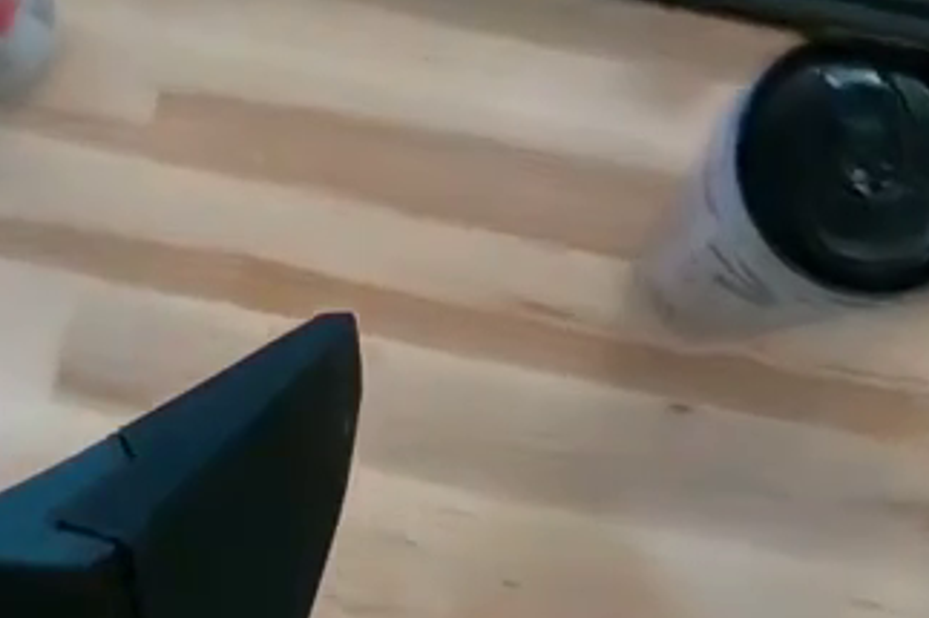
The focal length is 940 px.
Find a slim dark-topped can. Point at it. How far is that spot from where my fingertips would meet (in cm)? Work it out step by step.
Where the fingertips would meet: pixel (674, 350), depth ≈ 10.9 cm
Slim dark-topped can: pixel (838, 205), depth ≈ 18.0 cm
Ahead = object depth - fingertip depth = 18.0 - 10.9 = 7.1 cm
Right of the fingertips ≈ 3.8 cm
Down from the fingertips ≈ -1.6 cm
Distance = √(ahead² + right² + down²) = √(7.1² + 3.8² + (-1.6)²) = 8.2 cm
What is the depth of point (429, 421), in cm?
31.6
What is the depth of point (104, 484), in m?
0.07
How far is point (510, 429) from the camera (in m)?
0.32
